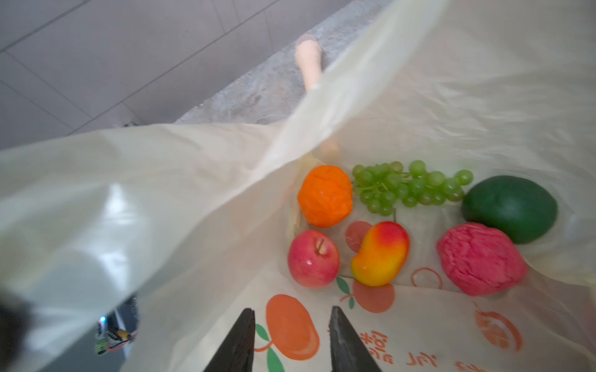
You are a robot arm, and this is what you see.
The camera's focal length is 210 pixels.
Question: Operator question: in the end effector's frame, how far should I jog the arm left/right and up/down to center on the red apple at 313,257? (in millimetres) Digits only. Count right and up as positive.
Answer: (23, -69)

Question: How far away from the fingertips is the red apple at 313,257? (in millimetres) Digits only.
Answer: 132

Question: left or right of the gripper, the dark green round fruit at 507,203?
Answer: right

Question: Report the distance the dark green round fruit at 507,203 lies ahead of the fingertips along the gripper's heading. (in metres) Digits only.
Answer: 0.127

